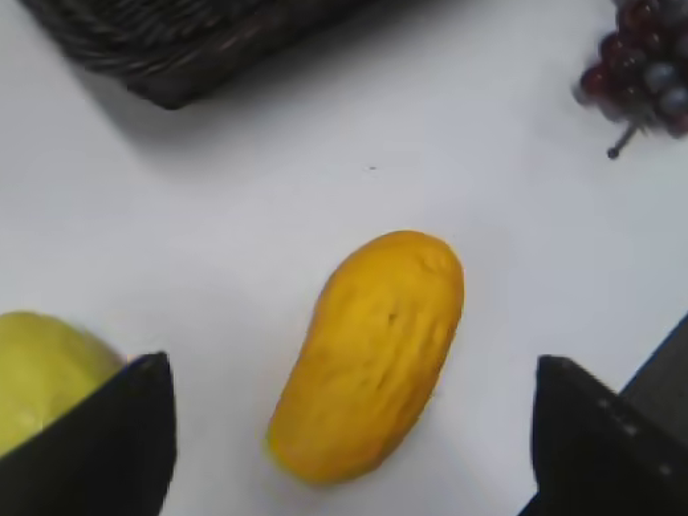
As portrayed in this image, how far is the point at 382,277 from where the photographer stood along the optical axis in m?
0.263

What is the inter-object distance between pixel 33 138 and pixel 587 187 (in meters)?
0.286

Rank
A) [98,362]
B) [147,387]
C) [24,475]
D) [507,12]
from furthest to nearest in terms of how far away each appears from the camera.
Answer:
[507,12] → [98,362] → [147,387] → [24,475]

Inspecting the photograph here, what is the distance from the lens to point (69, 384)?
24.2cm

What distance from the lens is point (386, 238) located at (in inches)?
11.21

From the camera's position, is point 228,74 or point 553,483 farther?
point 228,74

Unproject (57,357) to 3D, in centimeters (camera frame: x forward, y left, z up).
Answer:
(24.3, 10.6, -3.7)

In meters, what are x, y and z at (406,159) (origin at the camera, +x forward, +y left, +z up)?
(0.342, -0.033, 0.052)

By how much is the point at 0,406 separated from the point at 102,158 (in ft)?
0.442

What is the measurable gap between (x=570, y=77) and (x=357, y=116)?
126 millimetres

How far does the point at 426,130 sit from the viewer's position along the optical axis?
34.7 cm

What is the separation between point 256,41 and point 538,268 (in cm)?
18.0

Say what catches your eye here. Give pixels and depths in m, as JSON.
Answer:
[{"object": "mango", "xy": [369, 352], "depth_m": 0.252}]

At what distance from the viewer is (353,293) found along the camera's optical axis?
261 mm

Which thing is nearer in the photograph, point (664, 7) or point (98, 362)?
point (98, 362)

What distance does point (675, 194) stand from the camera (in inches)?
14.00

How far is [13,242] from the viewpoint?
0.306m

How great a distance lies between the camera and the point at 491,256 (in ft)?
1.096
